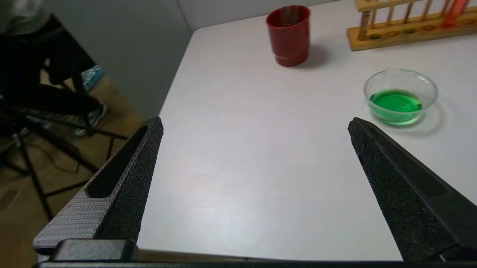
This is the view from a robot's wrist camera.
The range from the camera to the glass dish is 37.8 centimetres.
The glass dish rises 3.6 centimetres from the table.
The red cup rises 8.8 centimetres from the table.
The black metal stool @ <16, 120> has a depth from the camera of 106.5 centimetres.
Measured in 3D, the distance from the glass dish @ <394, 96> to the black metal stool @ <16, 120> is 141.3 centimetres.
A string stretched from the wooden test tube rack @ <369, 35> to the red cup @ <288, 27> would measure 17.9 centimetres.
